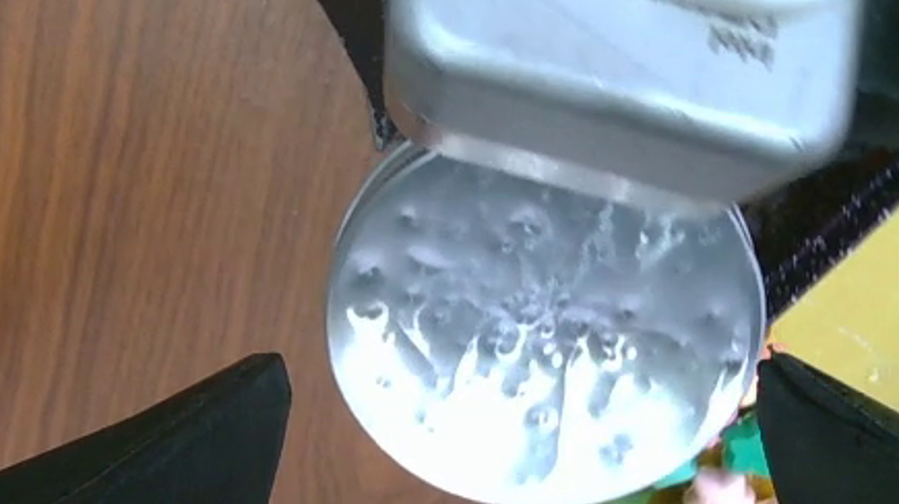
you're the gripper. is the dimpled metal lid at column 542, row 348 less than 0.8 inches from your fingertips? Yes.
